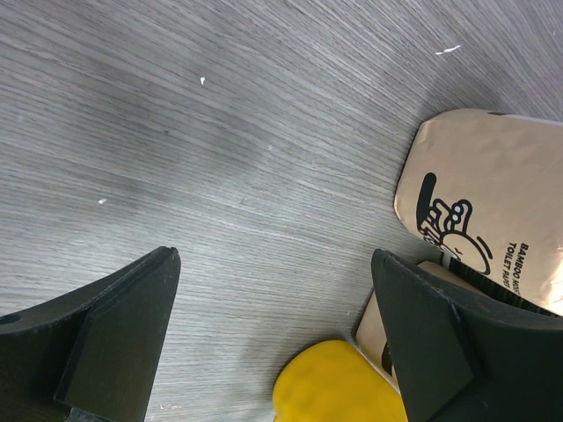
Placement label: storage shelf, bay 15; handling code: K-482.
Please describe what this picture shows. The picture shows a wood-grained surface with several objects, including a wrapped package with printed lettering, towards the lower right, and two gripper fingers at the bottom edge.
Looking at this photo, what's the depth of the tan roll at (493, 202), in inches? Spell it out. seven inches
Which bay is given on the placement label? The placement label gives bay 15.
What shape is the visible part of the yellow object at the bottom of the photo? Its visible part has a rounded outline.
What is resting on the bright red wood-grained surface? The surface is grey, not red.
